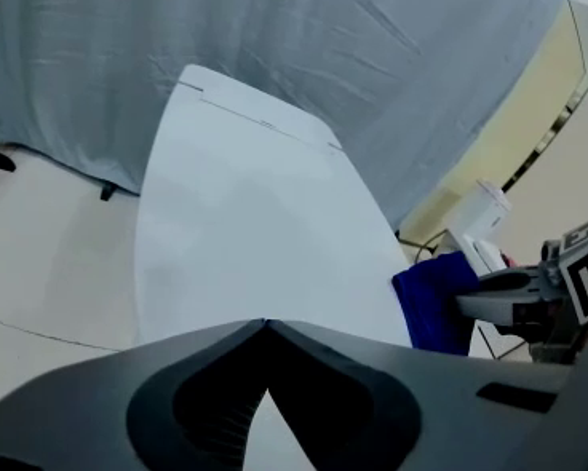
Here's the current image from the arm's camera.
**Which of the two, the cloth @ (432, 304) or the spot at pixel (451, 189), is further from the camera? Tell me briefly.**
The spot at pixel (451, 189) is the farther one.

**What's the distance between the spot at pixel (392, 292) and the cloth @ (432, 304)? Tell me briefly.**
Looks like 5.2 cm.

**How far does the spot at pixel (214, 82) sit from the spot at pixel (451, 189)? Tell me briefly.**
I'd say 146.0 cm.

**From the camera, how far is the spot at pixel (214, 82)? Tell me briefly.**
Roughly 42.9 cm from the viewpoint.

**Does the spot at pixel (417, 26) lie beyond 40 cm of the camera? (Y/N)**
Y

**how far is the spot at pixel (417, 26) from the spot at pixel (441, 15) in real life
Tell me briefly.**
Close to 11.4 cm.

